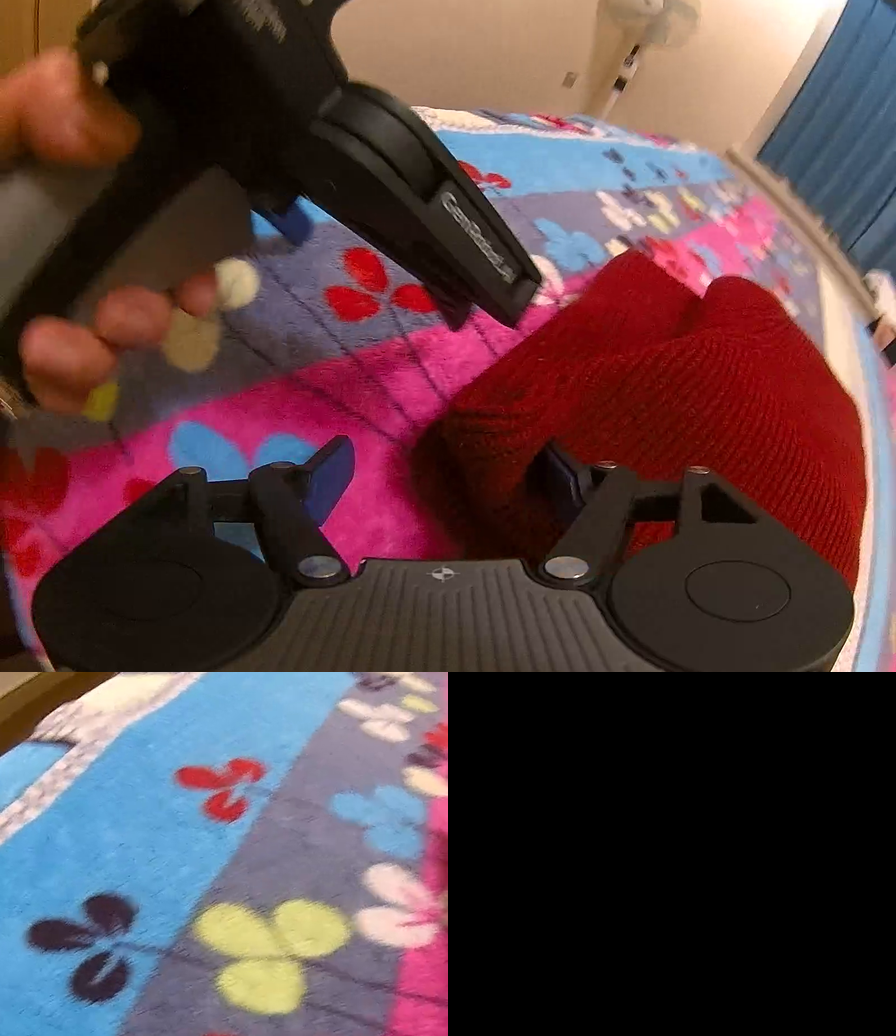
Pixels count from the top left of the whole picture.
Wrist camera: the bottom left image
What's the z-distance of the point at <435, 727> from the camera?
=> roughly 40.8 centimeters
What's nearer the camera in this picture, the flowered fleece blanket at <129, 853> or the point at <104, 776>?
=> the flowered fleece blanket at <129, 853>
The point at <363, 840> is further than the point at <141, 931> by how much?
=> roughly 6.4 centimeters
Which of the point at <166, 991> or the point at <297, 790> is the shorter distance from the camera?
=> the point at <166, 991>
What's the distance from my viewpoint to the point at <33, 989>?
=> roughly 17.8 centimeters
I want to know how far the point at <166, 991> is from the flowered fleece blanket at <129, 853>.
=> roughly 7.8 centimeters
How long would a straight line from the point at <33, 989> to the point at <141, 931> be?
=> roughly 5.2 centimeters
How far from the point at <435, 727> is the point at <363, 840>?
=> roughly 21.3 centimeters
